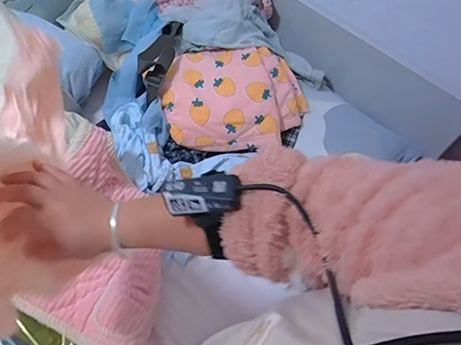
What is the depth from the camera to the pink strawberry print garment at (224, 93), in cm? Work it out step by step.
Edge pixels: (160, 99), (307, 100)
Real size parallel to the image plane ≈ 35.2 cm
Apparent size = √((307 − 160)² + (100 − 99)²) = 147 px
Focal length ≈ 380 px
Depth = focal length × real size ÷ apparent size = 380 × 35.2 ÷ 147 = 91.0 cm
